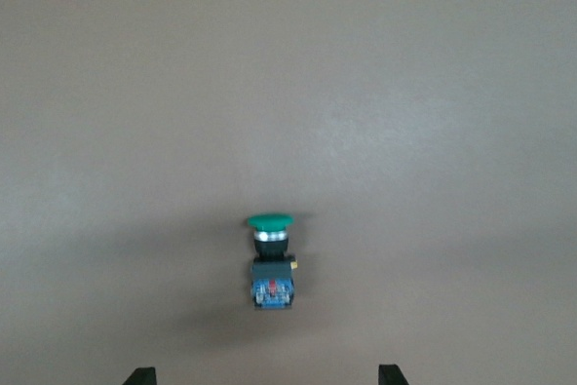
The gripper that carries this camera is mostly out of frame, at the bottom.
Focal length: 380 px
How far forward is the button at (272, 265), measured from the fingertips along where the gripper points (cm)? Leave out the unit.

15.3

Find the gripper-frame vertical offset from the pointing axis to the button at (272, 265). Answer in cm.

1.7 up

